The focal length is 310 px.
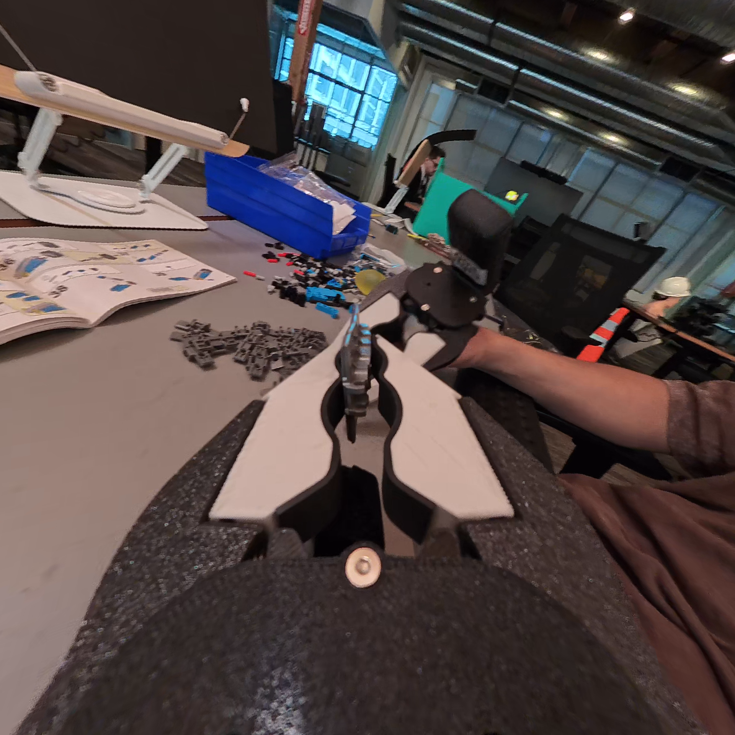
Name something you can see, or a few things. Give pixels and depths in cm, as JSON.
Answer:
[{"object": "grey table", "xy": [79, 417], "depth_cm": 18.6}, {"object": "white stand", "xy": [109, 199], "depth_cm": 43.7}, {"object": "blue bin", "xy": [278, 206], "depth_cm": 56.9}]

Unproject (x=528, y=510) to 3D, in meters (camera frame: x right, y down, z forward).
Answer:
(0.034, 0.030, 0.064)

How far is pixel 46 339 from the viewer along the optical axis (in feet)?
0.733

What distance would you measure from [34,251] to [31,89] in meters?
0.147

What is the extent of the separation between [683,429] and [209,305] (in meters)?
0.541

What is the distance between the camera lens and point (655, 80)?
3.535 metres

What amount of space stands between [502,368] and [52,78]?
1.735ft

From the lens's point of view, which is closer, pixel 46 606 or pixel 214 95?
pixel 46 606

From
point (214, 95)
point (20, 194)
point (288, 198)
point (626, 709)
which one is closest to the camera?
point (626, 709)

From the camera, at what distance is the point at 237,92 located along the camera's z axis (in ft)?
1.489

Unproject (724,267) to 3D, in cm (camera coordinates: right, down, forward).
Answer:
(554.7, -155.7, 479.7)

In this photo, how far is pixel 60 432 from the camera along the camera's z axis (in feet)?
0.577

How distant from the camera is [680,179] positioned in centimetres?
498.5

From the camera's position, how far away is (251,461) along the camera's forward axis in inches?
2.94

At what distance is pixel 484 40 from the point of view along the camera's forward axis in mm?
4198

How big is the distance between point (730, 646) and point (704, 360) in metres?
3.706

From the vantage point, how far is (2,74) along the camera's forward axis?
0.267 metres

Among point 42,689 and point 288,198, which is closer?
point 42,689
